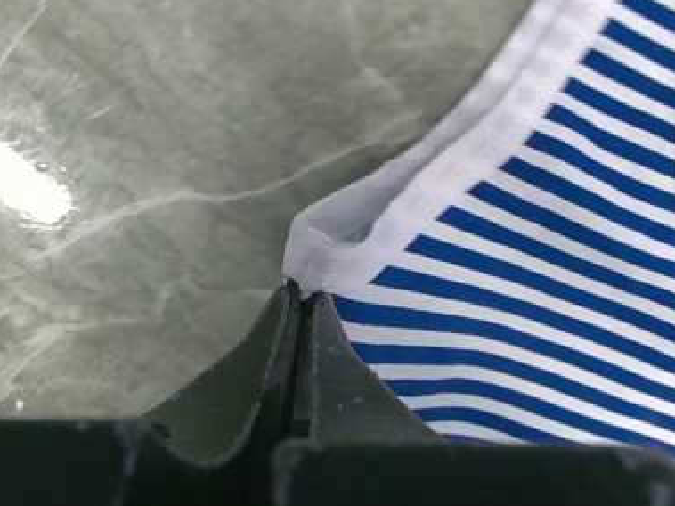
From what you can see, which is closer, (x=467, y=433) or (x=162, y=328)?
(x=162, y=328)

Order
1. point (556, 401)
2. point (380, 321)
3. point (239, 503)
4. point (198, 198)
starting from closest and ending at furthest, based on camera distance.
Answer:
1. point (239, 503)
2. point (198, 198)
3. point (380, 321)
4. point (556, 401)

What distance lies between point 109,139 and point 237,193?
0.117 ft

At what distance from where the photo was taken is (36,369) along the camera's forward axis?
19.4 centimetres

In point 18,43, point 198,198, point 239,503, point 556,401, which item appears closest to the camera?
point 239,503

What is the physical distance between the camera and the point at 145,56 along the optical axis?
0.565 ft

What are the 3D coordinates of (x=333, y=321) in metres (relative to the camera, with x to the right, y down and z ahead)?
(-0.001, 0.012, 0.124)

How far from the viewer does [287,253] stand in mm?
195

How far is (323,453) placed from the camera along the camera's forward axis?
0.110ft

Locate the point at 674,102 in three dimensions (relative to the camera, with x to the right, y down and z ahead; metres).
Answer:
(0.097, -0.043, 0.198)

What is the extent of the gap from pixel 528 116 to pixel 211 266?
0.097 m

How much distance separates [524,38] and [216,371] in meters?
0.135

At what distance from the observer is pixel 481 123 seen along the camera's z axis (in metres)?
0.191

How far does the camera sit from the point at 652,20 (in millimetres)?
188

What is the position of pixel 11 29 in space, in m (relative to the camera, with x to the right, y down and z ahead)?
(-0.079, -0.054, 0.165)

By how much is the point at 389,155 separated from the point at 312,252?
0.034 m

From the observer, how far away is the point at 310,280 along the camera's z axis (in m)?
0.198

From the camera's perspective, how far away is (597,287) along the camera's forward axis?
21.7 centimetres

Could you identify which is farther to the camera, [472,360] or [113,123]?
[472,360]

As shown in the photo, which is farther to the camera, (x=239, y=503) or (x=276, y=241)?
(x=276, y=241)

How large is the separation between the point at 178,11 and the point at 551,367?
0.506 ft

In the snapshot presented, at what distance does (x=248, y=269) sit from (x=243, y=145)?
0.115 feet

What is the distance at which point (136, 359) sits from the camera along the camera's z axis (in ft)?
0.651
